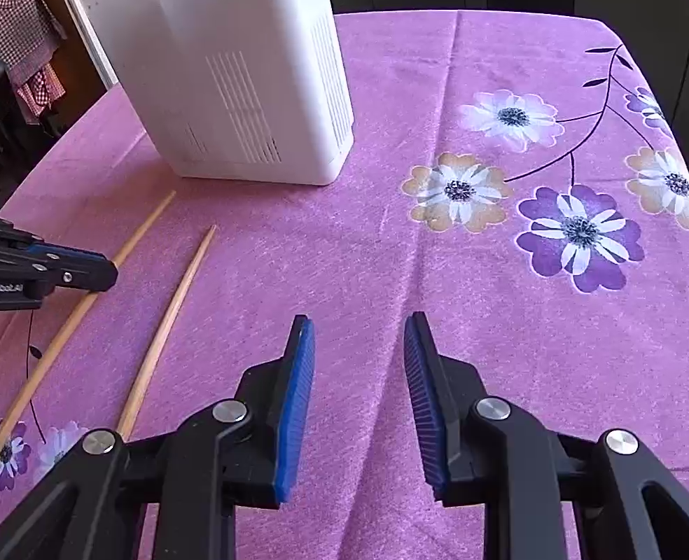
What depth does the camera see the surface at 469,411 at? 81 millimeters
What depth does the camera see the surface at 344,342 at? 195 millimeters
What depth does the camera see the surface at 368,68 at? 339 millimeters
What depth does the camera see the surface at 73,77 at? 1106 millimeters
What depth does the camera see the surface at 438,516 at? 143 millimeters
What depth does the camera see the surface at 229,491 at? 68 millimeters
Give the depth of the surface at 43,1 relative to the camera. 868 millimeters
